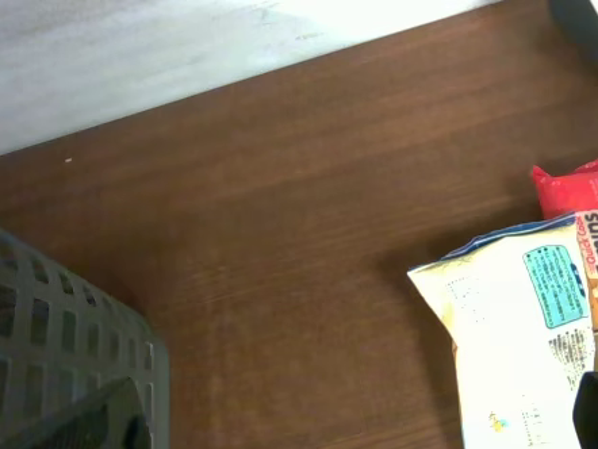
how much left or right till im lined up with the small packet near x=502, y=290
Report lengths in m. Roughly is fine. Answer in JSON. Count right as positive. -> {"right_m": 0.11}
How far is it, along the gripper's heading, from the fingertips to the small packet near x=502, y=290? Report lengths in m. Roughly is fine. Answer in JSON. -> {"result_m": 0.21}
